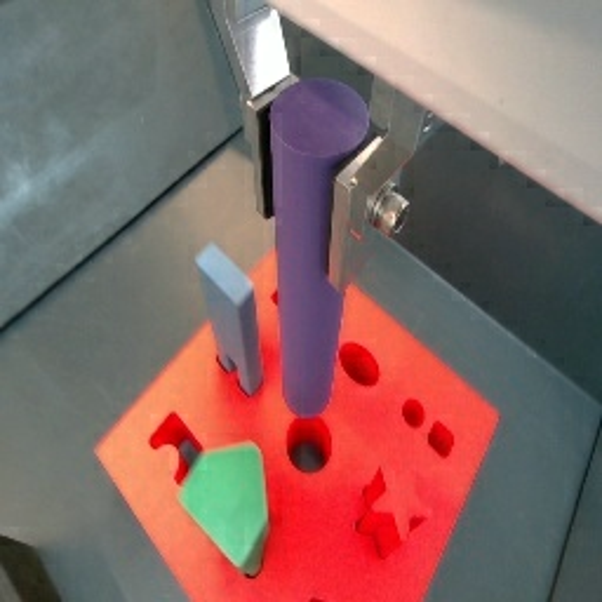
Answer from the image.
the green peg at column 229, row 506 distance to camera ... 6.7 inches.
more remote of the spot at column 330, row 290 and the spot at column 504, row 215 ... The spot at column 504, row 215.
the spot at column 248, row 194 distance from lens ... 18.5 inches.
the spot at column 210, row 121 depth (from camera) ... 19.7 inches.
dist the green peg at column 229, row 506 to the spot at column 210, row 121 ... 16.8 inches.
